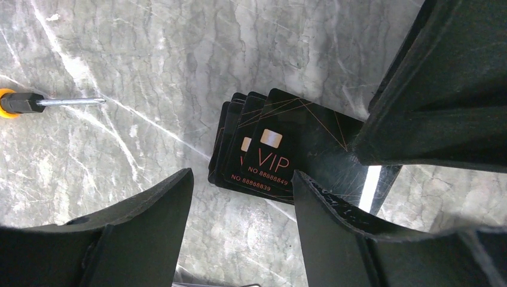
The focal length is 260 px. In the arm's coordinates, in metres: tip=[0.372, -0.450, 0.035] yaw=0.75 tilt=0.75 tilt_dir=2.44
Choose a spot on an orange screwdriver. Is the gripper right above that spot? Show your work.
Orange screwdriver: at (18, 103)
Spot straight below the gripper: (244, 171)
Offset right in the picture ≈ -0.139 m
Offset up in the picture ≈ 0.040 m
Picture right, in the arm's axes = (cos(yaw), sin(yaw)) = (cos(0.75), sin(0.75)) = (0.732, 0.682)
Picture up, in the arm's axes = (-sin(yaw), cos(yaw)) = (-0.682, 0.732)
Move = offset right × picture right + offset up × picture up = -0.139 × (0.732, 0.682) + 0.040 × (-0.682, 0.732) = (-0.129, -0.066) m
Target = tip + move = (0.372, -0.450) + (-0.129, -0.066) = (0.243, -0.516) m
Distance to move = √((-0.129)² + (-0.066)²) = 0.145 m
Lined up (within 0.02 m)? 0.145 ≥ 0.02, so no
